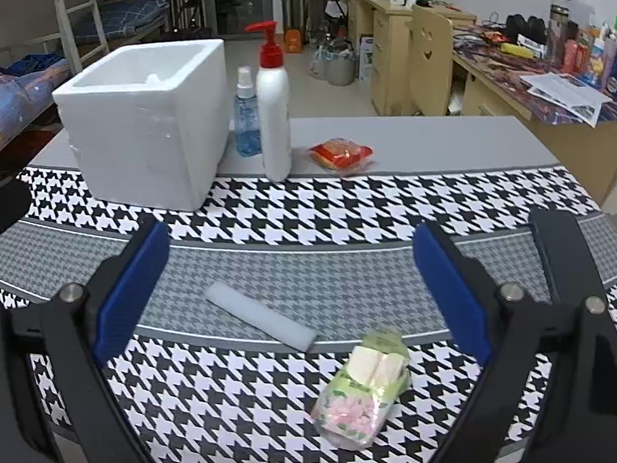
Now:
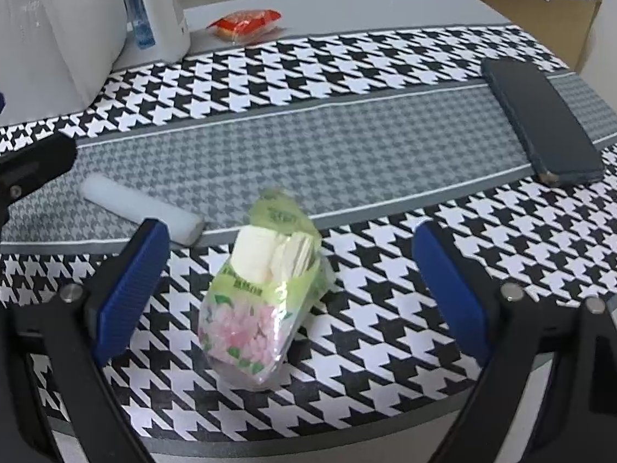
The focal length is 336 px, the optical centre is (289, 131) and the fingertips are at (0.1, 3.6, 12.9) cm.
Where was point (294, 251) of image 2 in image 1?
[392, 366]
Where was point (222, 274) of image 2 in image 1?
[339, 377]
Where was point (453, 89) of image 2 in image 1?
[505, 237]
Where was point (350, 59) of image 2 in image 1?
[427, 203]
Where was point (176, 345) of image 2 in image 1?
[292, 420]
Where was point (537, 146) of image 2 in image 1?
[558, 287]
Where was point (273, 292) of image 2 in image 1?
[376, 391]
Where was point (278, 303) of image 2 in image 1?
[379, 397]
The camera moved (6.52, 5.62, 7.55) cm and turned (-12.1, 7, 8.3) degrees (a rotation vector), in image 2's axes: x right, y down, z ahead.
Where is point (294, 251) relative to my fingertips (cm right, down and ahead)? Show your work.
Match in image 1: (392, 366)
Lens distortion: too large to triangulate
Depth ≈ 14.7 cm
Right of the camera ≈ 0.2 cm
Down from the camera ≈ 5.5 cm
From the fingertips = (right, down, depth) - fingertips = (0.2, 5.5, 14.7) - (0.1, 3.6, 12.9) = (0.1, 1.9, 1.8) cm
Between the fingers? no
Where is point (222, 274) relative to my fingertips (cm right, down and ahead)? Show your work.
Match in image 1: (339, 377)
Lens distortion: too large to triangulate
Depth ≈ 15.1 cm
Right of the camera ≈ -3.3 cm
Down from the camera ≈ 7.0 cm
From the fingertips = (right, down, depth) - fingertips = (-3.3, 7.0, 15.1) - (0.1, 3.6, 12.9) = (-3.4, 3.4, 2.2) cm
Between the fingers? no
